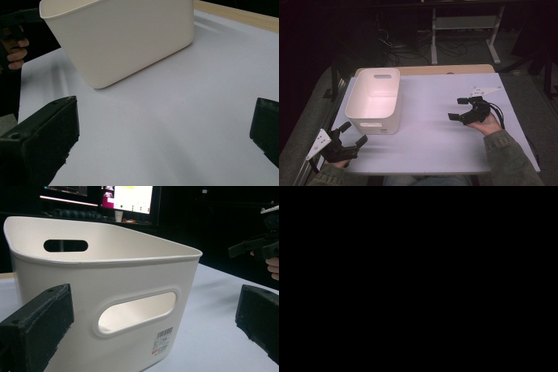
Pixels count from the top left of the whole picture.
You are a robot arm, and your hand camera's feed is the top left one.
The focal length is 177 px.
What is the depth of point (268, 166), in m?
0.179
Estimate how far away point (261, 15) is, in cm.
42.4
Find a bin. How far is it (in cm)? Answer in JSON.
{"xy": [129, 31], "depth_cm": 28.0}
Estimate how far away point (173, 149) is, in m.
0.217
